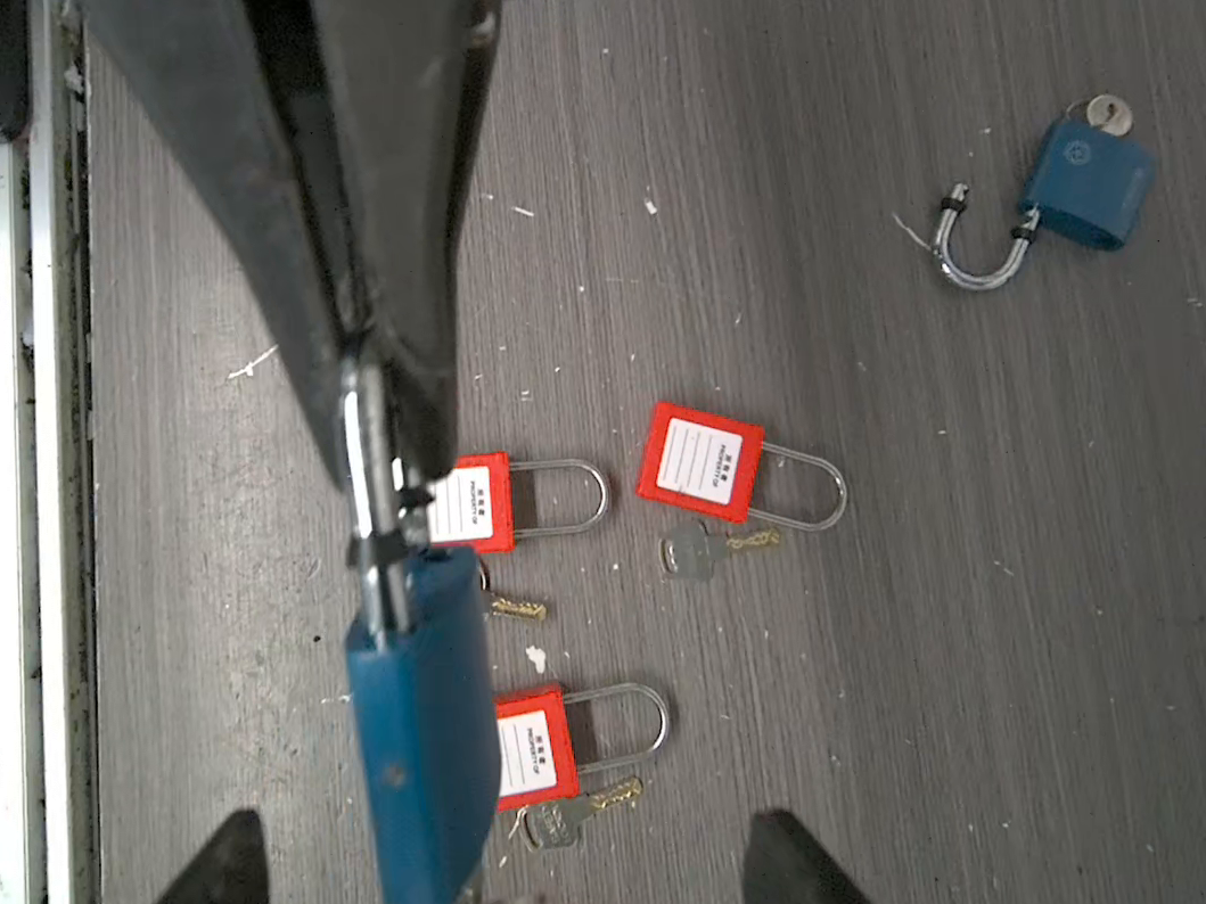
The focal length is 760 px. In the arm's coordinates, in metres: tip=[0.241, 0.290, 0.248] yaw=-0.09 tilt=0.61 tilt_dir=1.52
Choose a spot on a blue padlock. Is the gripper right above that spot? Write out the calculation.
Blue padlock: pixel (423, 747)
Spot straight below the gripper: (513, 799)
Offset right in the image ≈ -0.011 m
Offset up in the image ≈ 0.011 m
Image right, in the arm's axes = (cos(yaw), sin(yaw)) = (cos(-0.09), sin(-0.09)) = (0.996, -0.090)
Image up, in the arm's axes = (-sin(yaw), cos(yaw)) = (0.090, 0.996)
Move = offset right × image right + offset up × image up = -0.011 × (0.996, -0.090) + 0.011 × (0.090, 0.996) = (-0.010, 0.012) m
Goal = tip + move = (0.241, 0.290) + (-0.010, 0.012) = (0.231, 0.302) m
Length of the move = √((-0.010)² + 0.012²) = 0.016 m
Lined up (within 0.02 m)? 0.016 < 0.02, so yes
